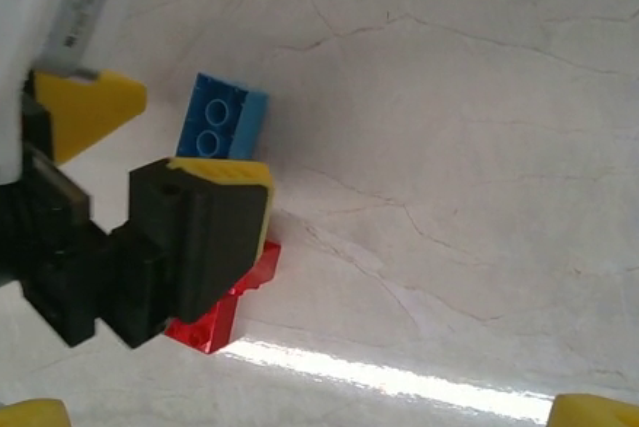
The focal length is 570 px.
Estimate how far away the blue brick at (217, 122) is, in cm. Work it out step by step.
Real size ≈ 3.7 cm
Edge pixels: (186, 113), (257, 134)
Size in the image = √((257 − 186)² + (134 − 113)²) = 74 px
Depth = focal length × real size / size in the image = 570 × 3.7 / 74 = 28.5 cm
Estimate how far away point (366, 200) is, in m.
0.274
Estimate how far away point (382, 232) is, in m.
0.272
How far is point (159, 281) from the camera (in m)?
0.188
